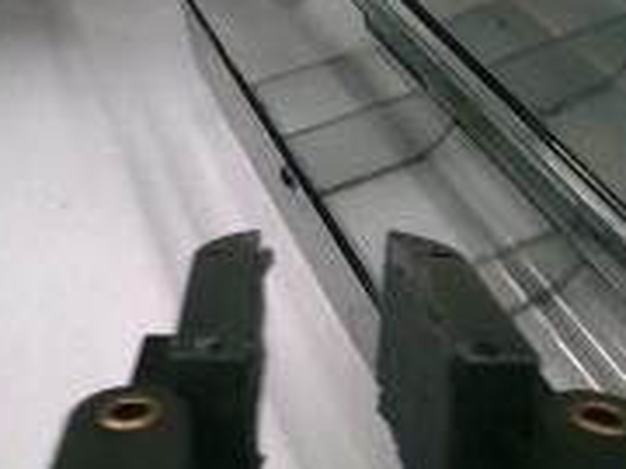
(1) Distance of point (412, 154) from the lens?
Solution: 225 millimeters
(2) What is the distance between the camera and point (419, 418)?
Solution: 88 millimeters
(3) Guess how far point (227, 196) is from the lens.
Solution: 224 millimeters
